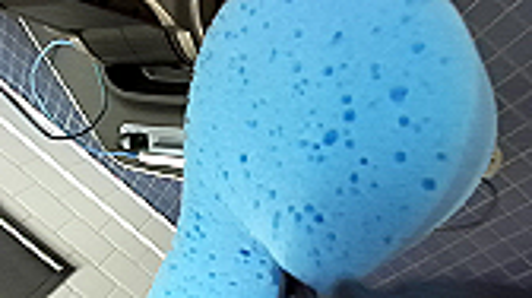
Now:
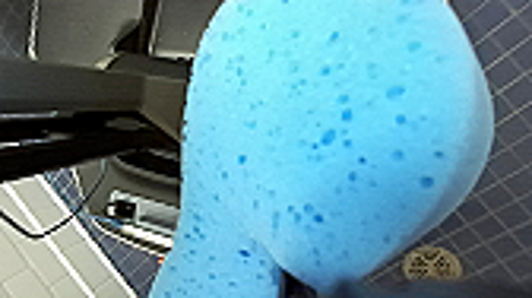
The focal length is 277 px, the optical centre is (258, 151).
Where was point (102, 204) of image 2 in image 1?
[115, 138]
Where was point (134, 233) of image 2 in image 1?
[150, 160]
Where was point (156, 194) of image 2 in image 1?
[165, 118]
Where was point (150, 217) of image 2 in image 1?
[163, 142]
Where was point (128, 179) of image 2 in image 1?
[134, 107]
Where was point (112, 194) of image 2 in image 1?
[122, 128]
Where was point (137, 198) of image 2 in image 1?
[148, 128]
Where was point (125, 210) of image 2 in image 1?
[138, 142]
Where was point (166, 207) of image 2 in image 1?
[178, 131]
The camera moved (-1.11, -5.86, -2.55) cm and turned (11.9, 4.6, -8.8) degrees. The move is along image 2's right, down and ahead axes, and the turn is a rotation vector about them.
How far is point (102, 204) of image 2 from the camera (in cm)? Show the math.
Match in image 1: (115, 138)
Lens distortion: small
With the camera's turn undone = (115, 138) rotated by (-11.9, -4.6, 8.8) degrees = (84, 172)
Shift in y = 172 - 204 = -32 px
Pixels from centre = 172 - 151 = 21 px
Depth = (focal length * move down - pixels from centre * move ahead) / shift = (277 * (-5.86) - 21 * (-2.55)) / (-32) = (-1623.22 - (-53.55)) / (-32) = -1569.67 / (-32) = 49.1 cm
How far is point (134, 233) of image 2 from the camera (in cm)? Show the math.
Match in image 1: (150, 160)
Lens distortion: small
With the camera's turn undone = (150, 160) rotated by (-11.9, -4.6, 8.8) degrees = (116, 200)
Shift in y = 200 - 233 = -33 px
Pixels from centre = 200 - 151 = 49 px
Depth = (focal length * move down - pixels from centre * move ahead) / shift = (277 * (-5.86) - 49 * (-2.55)) / (-33) = (-1623.22 - (-124.95)) / (-33) = -1498.27 / (-33) = 45.4 cm
